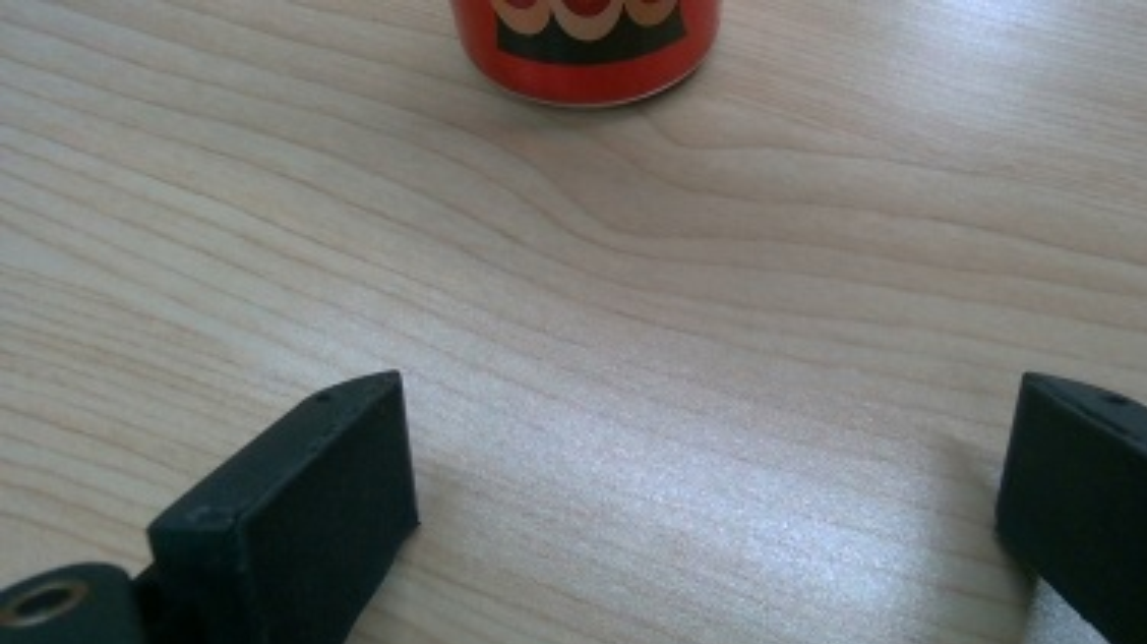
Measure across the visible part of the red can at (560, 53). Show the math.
Physical size ~ 4.8 cm
Endpoints: (468, 53), (706, 53)
Apparent size = 706 - 468 = 238 px
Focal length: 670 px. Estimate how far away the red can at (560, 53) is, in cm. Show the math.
Distance from the camera = focal length * physical size / apparent size = 670 * 4.8 / 238 = 13.5 cm
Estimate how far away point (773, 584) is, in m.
0.10
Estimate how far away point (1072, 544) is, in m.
0.07
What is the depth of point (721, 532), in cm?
9.9
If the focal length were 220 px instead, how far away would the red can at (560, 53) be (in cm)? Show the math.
Distance from the camera = focal length * physical size / apparent size = 220 * 4.8 / 238 = 4.4 cm
